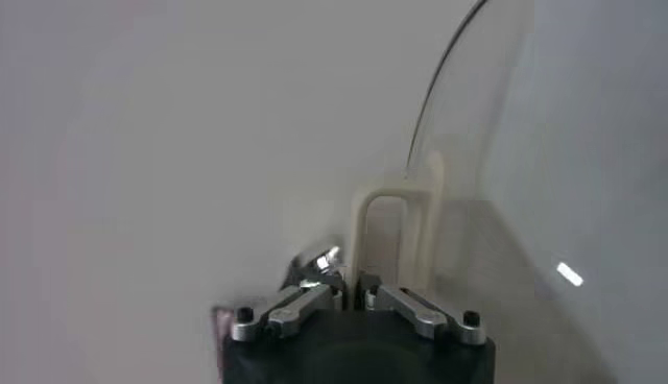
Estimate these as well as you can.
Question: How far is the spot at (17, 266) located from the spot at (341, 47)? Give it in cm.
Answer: That's roughly 72.5 cm.

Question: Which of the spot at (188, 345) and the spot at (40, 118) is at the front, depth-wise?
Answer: The spot at (40, 118) sits closer.

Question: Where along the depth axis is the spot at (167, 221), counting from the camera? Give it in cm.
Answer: Somewhere near 59.2 cm.

